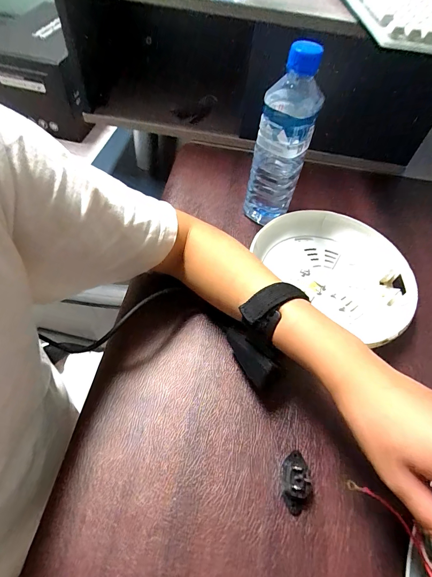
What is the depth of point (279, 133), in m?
0.36
